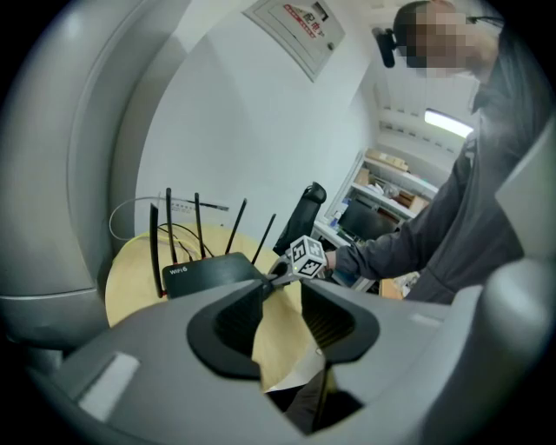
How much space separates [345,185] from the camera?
1.734 m

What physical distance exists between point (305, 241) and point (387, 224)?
1.447 m

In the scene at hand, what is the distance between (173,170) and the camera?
1.258 ft

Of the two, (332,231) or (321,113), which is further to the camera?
(332,231)

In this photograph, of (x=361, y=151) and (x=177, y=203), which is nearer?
(x=177, y=203)

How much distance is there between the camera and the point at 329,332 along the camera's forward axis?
7.1cm

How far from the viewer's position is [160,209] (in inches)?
16.15

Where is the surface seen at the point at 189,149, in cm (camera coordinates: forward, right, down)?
(38.5, -32.2, -25.9)

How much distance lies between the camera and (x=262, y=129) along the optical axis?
1.669ft

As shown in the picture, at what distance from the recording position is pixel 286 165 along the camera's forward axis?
699 millimetres

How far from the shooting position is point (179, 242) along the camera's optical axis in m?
0.364

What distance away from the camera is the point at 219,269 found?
318 millimetres

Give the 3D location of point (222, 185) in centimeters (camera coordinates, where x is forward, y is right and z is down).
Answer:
(54.3, -24.8, -15.9)

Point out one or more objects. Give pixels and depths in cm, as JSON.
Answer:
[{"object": "router", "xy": [208, 271], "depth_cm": 29.4}]

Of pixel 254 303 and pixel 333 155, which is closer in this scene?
pixel 254 303

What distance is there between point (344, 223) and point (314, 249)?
4.670 ft

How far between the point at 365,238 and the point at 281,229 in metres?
1.075
